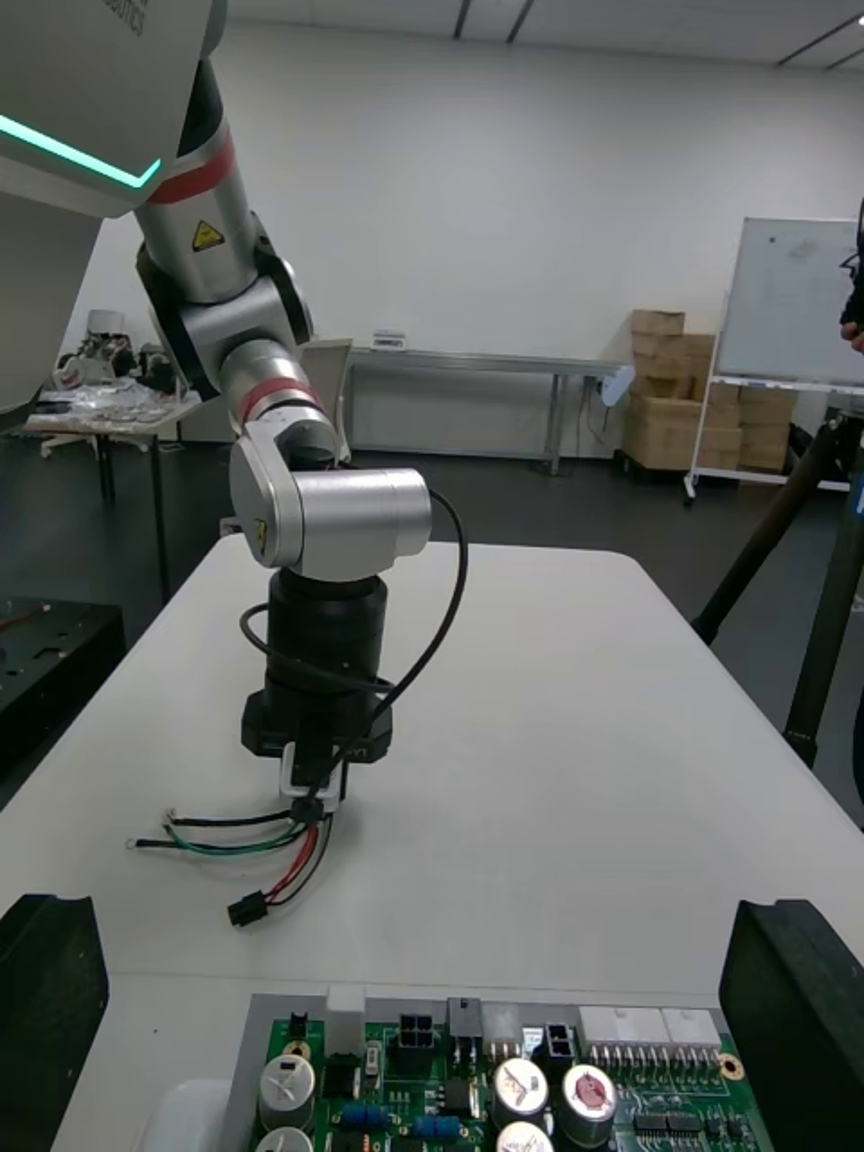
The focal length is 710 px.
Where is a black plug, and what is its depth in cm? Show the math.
Pixel: (252, 906)
Opposite edges: (231, 917), (265, 902)
Size in pixels = √((265 − 231)² + (917 − 902)²) = 37 px
Physical size ≈ 2.3 cm
Depth = focal length × physical size ÷ size in pixels = 710 × 2.3 ÷ 37 = 44.1 cm
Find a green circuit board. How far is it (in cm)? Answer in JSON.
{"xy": [720, 1102], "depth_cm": 23.7}
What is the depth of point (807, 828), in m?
0.600
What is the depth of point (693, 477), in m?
4.878
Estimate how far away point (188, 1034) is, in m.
0.394
